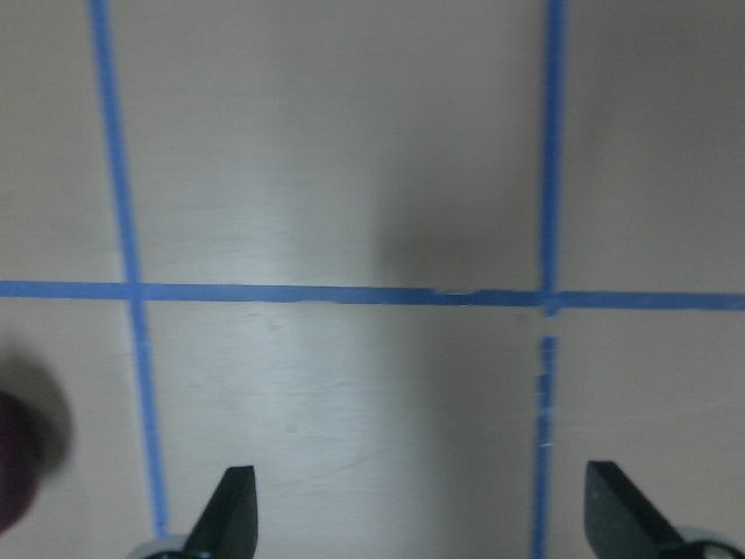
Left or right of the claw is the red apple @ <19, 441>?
left
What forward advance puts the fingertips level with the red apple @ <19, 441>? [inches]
5.6 inches
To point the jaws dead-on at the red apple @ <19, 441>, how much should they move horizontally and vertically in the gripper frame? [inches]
left: 8.6 inches; down: 2.0 inches
